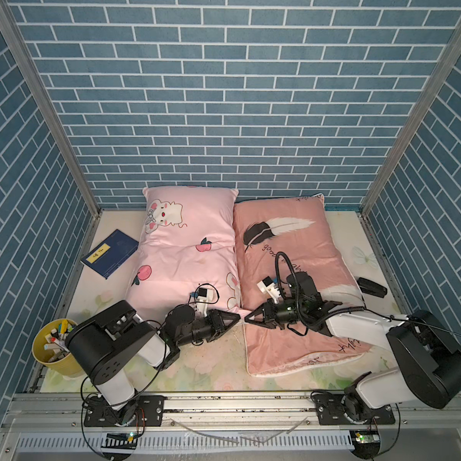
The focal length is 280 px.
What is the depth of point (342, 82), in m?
0.867
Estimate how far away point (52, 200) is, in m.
0.953
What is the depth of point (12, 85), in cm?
77.7
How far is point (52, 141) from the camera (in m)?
0.966
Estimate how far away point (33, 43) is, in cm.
78.5
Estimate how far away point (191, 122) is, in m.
0.969
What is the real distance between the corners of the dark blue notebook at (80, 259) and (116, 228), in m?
0.175
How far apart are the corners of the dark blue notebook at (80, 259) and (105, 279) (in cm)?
13.4
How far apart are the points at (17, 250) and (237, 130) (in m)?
0.770
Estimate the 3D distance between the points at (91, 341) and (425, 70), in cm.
112.7
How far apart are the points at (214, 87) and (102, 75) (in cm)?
33.7
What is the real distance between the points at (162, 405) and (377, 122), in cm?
110.8
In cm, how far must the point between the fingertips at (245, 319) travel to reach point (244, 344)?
9.1
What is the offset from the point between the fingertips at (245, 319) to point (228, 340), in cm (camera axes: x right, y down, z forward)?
-4.7, 7.9, 5.1
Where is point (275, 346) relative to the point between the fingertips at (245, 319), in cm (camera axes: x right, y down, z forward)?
9.1, 8.6, 1.7
